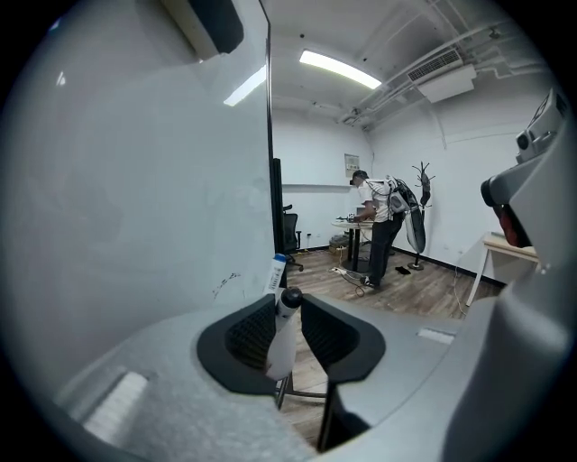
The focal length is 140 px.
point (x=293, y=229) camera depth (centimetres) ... 247.3
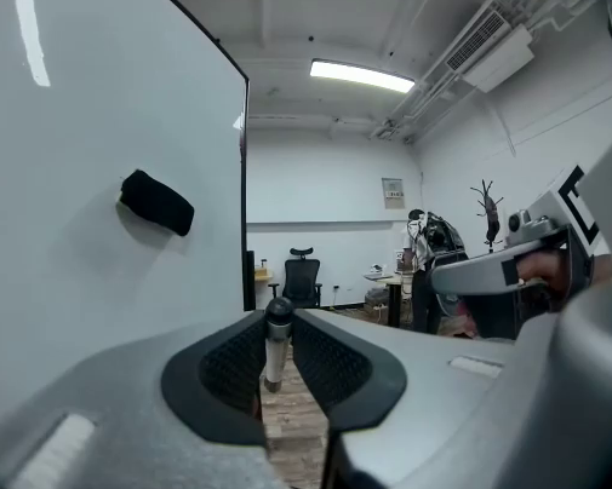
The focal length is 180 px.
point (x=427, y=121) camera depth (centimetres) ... 257.5
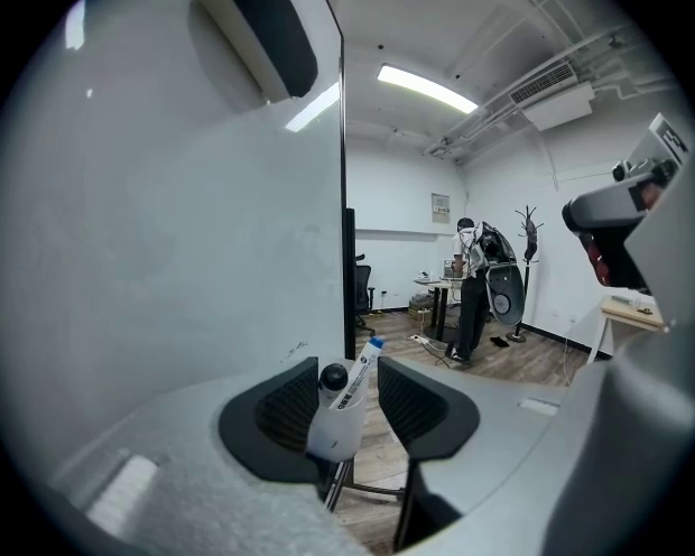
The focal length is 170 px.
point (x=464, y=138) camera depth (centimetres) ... 199.3
